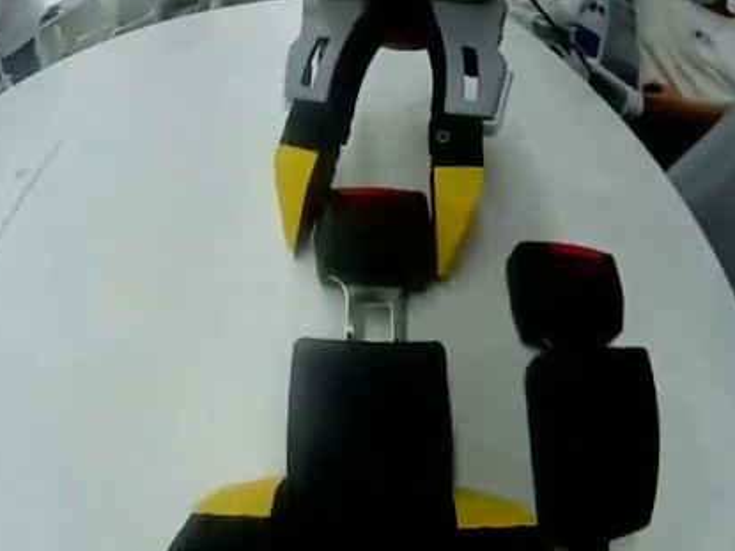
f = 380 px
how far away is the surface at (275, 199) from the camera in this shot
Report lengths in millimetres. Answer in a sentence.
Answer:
The surface at (275, 199) sits 204 mm from the camera.
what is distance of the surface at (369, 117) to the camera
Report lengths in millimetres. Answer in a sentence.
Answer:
In camera coordinates, the surface at (369, 117) has a depth of 262 mm.
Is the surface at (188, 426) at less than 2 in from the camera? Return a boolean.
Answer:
false
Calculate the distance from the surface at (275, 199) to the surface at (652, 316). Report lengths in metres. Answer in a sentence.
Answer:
As the crow flies, the surface at (275, 199) to the surface at (652, 316) is 0.228 m.
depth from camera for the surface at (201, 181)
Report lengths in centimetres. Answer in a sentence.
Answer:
In camera coordinates, the surface at (201, 181) has a depth of 21.3 cm.
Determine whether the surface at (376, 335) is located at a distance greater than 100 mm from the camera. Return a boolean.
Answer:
true
